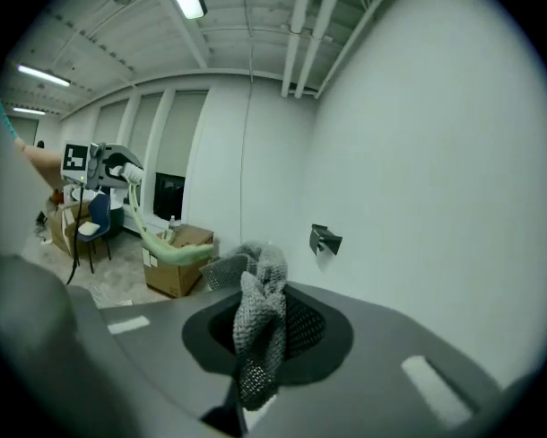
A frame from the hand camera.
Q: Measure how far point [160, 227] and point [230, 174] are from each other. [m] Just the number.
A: 1.4
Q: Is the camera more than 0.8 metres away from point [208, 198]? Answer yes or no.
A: yes
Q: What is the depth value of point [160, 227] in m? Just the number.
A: 1.8
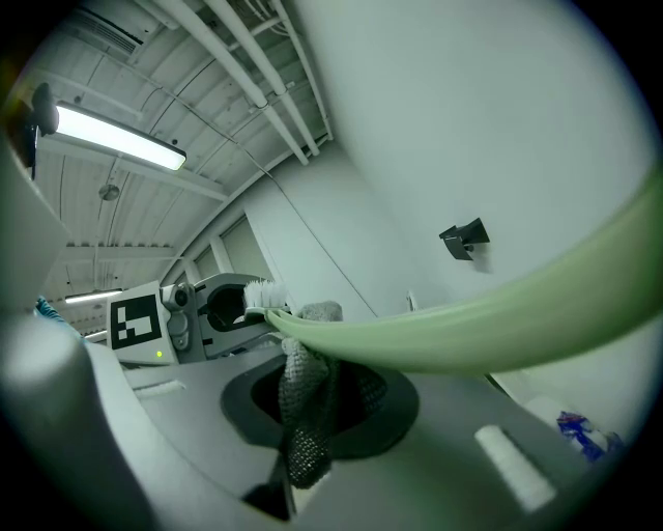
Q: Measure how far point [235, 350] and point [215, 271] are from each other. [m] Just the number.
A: 2.9
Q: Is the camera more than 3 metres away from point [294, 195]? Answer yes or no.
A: no
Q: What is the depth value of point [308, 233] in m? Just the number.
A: 1.8
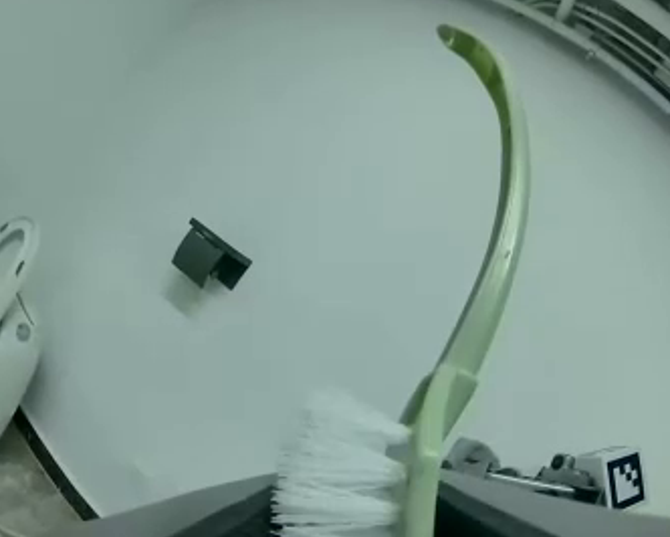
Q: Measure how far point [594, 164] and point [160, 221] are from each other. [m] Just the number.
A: 1.4
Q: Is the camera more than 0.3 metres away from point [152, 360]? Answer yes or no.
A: yes
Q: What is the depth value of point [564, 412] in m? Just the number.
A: 0.6
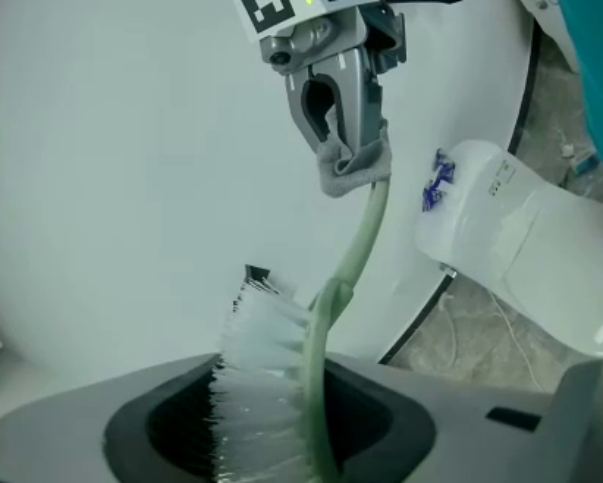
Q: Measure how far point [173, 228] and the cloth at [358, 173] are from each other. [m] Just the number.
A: 0.7
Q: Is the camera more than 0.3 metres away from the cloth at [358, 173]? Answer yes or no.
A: no
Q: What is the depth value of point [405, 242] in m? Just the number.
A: 0.9
